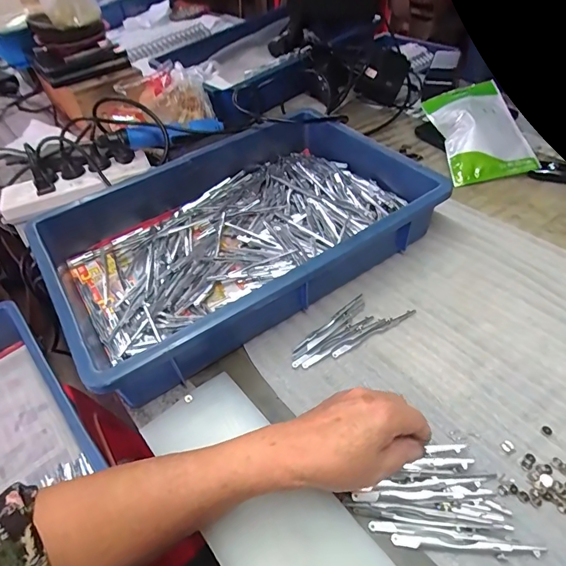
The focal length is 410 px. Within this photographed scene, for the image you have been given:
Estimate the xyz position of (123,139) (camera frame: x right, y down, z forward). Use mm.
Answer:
(-261, -235, 674)

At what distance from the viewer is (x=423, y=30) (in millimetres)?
2156

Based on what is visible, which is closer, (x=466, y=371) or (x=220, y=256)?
(x=466, y=371)

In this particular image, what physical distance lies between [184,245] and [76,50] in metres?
0.547

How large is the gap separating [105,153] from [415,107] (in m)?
0.559

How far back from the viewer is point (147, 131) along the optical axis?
67.1 cm

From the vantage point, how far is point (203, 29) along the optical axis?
4.238 feet

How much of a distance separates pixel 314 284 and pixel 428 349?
132 millimetres

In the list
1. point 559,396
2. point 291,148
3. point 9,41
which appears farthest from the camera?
point 9,41

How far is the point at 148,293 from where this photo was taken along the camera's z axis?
1.601 ft

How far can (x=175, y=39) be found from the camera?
4.134 feet

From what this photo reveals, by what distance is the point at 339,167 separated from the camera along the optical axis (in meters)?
0.616

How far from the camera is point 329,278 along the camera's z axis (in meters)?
0.454

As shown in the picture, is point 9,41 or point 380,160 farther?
point 9,41

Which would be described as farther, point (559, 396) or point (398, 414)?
point (559, 396)

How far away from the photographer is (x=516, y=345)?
41.2 cm

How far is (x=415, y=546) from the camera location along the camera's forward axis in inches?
11.84

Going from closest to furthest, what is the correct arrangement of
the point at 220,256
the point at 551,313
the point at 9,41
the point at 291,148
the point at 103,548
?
the point at 103,548, the point at 551,313, the point at 220,256, the point at 291,148, the point at 9,41

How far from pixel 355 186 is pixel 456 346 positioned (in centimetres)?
25.8

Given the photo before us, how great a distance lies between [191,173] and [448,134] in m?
0.394

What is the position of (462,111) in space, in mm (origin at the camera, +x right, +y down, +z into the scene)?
(274, -262, 627)

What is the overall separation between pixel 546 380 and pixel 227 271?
1.174 feet

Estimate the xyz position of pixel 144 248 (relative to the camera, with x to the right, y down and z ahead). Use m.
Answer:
(-0.188, -0.047, 0.559)
